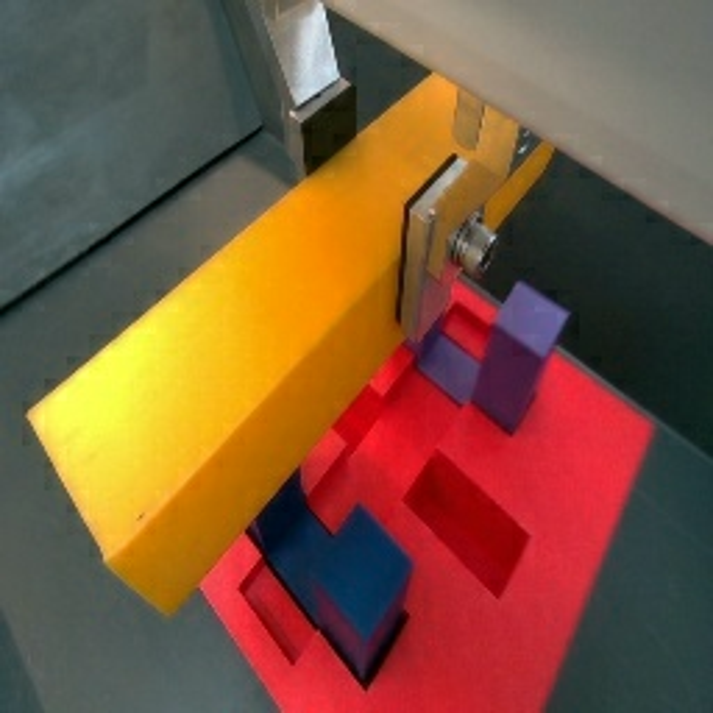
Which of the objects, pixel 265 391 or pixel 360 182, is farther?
pixel 360 182

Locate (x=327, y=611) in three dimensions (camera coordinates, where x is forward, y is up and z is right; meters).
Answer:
(0.179, -0.079, -0.009)

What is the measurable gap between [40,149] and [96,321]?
13.9 centimetres

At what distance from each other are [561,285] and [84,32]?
47.3 centimetres

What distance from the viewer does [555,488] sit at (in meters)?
0.245

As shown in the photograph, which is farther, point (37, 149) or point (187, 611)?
point (37, 149)

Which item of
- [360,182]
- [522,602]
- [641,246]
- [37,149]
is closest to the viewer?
[360,182]

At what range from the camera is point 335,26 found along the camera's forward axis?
0.400m

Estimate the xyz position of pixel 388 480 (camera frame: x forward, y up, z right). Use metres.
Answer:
(0.259, -0.056, 0.024)

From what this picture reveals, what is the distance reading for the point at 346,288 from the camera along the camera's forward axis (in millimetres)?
109

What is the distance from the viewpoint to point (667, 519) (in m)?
0.293

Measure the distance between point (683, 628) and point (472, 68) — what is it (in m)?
0.311

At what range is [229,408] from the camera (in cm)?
9.2

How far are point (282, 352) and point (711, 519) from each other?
1.103ft

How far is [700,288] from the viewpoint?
0.274 metres

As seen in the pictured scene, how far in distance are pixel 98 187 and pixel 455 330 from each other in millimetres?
355

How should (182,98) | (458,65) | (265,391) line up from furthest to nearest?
1. (182,98)
2. (265,391)
3. (458,65)

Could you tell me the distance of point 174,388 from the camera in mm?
94

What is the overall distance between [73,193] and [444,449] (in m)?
0.387

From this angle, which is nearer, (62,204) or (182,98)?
(62,204)

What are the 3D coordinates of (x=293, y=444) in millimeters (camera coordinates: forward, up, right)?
(114, -17, -14)

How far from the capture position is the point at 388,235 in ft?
0.389

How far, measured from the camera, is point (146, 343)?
0.099m
